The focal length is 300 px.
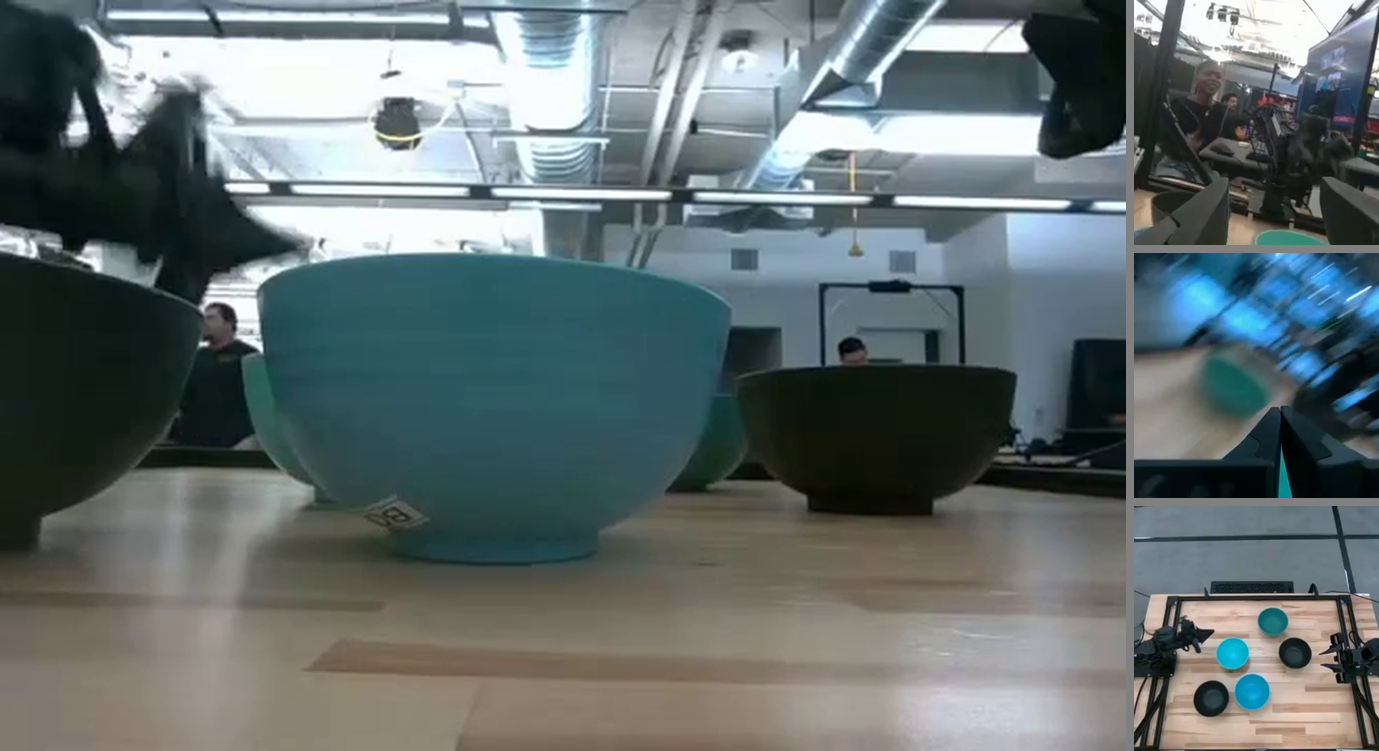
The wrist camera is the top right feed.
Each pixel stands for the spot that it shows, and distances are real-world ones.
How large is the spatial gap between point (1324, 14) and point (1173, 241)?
351.8 centimetres

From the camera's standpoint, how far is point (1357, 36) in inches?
40.50

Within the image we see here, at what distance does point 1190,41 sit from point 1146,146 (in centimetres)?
370.0

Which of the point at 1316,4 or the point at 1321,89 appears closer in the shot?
the point at 1321,89

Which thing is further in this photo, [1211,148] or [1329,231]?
[1211,148]

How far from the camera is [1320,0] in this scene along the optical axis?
10.569 ft

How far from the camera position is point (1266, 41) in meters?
4.188

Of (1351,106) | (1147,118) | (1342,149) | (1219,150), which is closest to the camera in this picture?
(1342,149)

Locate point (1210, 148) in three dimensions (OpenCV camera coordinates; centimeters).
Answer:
(-19.1, 10.8, 120.7)

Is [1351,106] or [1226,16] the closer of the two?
[1351,106]

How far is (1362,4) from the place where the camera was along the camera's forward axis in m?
2.742

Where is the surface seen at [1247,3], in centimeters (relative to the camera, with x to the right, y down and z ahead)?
(-12.2, -158.1, 400.9)

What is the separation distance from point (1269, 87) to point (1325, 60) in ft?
9.742

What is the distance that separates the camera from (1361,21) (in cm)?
101.7

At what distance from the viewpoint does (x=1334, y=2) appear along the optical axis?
10.520 feet

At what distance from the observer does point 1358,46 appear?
1.012 m

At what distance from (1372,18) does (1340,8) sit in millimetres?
2480

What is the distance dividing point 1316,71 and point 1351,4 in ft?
6.265

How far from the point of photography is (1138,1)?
338.4 cm

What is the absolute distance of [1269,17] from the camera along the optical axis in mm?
4122

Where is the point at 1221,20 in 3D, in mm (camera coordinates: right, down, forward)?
(-497, -1414, 4179)

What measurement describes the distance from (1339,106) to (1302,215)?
0.449 m

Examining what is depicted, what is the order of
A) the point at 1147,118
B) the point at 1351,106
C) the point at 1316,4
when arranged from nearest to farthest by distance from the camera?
the point at 1147,118 → the point at 1351,106 → the point at 1316,4
